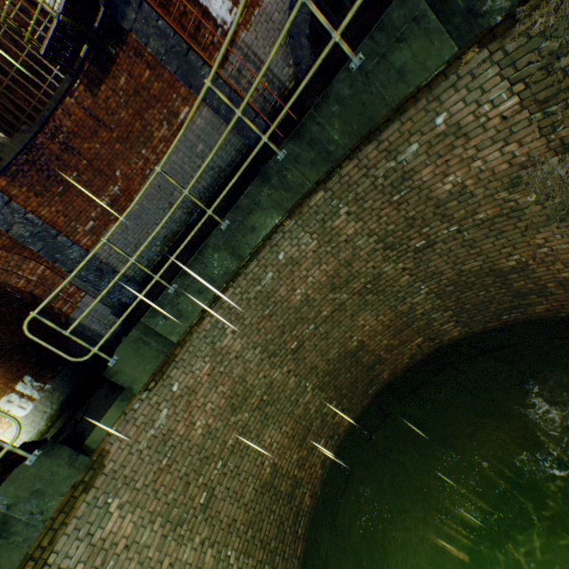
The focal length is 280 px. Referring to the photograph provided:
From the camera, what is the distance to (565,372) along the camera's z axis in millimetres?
5609

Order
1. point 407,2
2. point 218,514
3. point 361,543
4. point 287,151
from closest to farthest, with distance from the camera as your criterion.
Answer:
1. point 407,2
2. point 287,151
3. point 218,514
4. point 361,543

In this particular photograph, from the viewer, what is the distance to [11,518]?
130 inches

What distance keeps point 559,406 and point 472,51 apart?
7.41 meters

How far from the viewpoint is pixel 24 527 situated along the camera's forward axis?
3.33 m

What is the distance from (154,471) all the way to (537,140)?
6.81 metres

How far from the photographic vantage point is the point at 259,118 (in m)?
6.79

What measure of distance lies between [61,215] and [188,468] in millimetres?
6779

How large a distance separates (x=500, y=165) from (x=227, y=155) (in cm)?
608

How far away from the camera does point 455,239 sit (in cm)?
443

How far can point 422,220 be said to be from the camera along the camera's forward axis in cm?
442

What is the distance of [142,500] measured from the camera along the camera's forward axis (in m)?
4.40

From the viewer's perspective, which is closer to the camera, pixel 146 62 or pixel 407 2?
pixel 407 2

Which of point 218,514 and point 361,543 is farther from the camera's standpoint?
point 361,543

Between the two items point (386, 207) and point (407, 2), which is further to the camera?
point (386, 207)

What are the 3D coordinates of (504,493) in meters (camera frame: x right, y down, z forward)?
(6.14, 5.84, 7.94)

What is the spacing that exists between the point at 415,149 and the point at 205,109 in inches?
217

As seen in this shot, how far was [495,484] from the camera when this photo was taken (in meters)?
7.95

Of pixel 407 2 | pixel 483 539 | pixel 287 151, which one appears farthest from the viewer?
pixel 483 539

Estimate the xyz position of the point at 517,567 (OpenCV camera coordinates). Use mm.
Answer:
(5918, 7181, 7215)

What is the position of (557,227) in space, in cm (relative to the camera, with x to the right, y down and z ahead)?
(346, -72, 360)

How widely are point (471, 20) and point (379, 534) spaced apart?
8.95 m

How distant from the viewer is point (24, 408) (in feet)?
55.7
